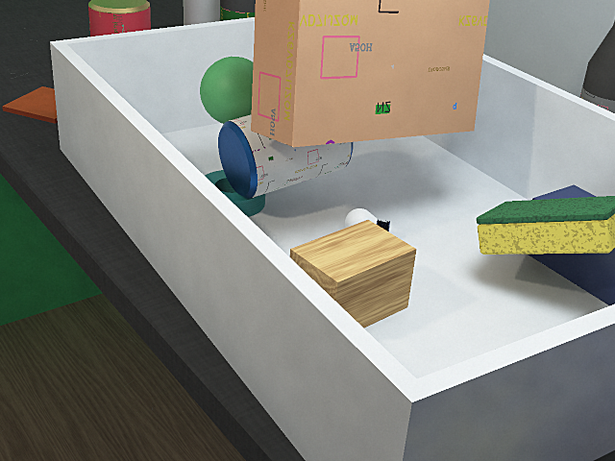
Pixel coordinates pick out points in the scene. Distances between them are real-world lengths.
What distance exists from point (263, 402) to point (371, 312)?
0.412 feet

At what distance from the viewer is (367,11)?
682 mm

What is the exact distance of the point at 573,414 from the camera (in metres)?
0.514

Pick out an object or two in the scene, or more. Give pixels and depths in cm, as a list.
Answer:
- ball [228,88]: 77.7 cm
- block [360,270]: 63.1 cm
- sponge [555,226]: 66.8 cm

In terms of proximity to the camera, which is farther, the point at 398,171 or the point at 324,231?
the point at 398,171

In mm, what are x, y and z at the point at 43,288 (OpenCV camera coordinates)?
(-602, 133, 1911)

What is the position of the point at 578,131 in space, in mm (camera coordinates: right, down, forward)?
(251, -92, 792)

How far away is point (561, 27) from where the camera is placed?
3.592 feet

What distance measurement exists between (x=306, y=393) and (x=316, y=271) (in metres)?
0.133

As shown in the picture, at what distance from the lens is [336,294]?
24.44 inches

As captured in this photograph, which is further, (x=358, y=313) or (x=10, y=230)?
(x=10, y=230)

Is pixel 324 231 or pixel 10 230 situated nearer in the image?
pixel 324 231

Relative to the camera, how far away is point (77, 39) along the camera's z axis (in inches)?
33.84

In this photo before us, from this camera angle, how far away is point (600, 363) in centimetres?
50.2

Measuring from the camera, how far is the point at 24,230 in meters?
1.815

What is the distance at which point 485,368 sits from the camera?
44.6 cm

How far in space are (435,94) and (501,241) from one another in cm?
14.7

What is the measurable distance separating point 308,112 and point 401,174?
24.5cm
